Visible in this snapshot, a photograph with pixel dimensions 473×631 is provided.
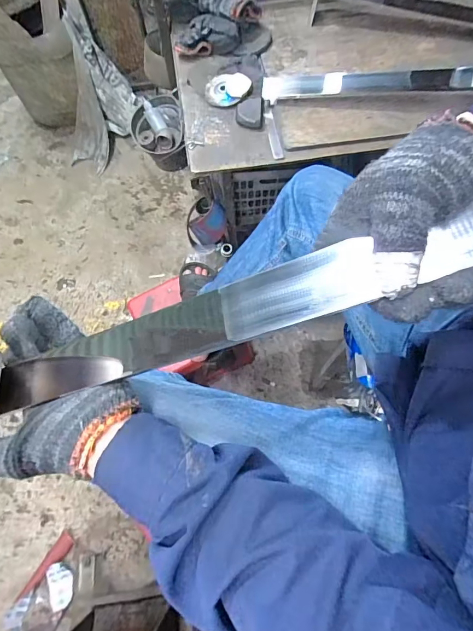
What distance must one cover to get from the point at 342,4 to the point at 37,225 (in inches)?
46.89

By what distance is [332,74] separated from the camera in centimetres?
73.1

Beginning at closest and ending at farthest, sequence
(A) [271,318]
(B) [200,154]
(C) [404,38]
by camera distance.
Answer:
(A) [271,318]
(B) [200,154]
(C) [404,38]

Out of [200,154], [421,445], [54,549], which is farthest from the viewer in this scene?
[54,549]

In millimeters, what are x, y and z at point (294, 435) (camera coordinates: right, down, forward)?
(60, 121, 432)

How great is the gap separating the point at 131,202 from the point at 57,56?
0.544m

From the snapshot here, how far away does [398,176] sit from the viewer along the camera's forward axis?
0.243 meters

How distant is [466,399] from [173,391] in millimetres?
272

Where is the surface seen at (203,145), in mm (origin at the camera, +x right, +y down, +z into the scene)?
(-64, -326, 715)

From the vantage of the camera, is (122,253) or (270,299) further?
(122,253)

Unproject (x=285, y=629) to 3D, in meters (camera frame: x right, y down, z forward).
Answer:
(0.032, 0.200, 0.287)

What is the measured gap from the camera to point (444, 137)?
246 mm

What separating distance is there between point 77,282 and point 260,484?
3.820 ft

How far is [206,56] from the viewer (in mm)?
786

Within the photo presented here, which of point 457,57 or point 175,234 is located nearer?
point 457,57

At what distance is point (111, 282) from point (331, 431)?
1.055 metres

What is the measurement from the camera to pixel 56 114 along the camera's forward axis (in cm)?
142.7

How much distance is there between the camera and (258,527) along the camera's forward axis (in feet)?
1.051

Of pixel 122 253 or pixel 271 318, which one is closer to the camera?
pixel 271 318

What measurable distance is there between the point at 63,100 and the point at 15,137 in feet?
1.023

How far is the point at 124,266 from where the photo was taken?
1.343m

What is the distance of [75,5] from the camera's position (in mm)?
1273

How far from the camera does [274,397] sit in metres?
1.194
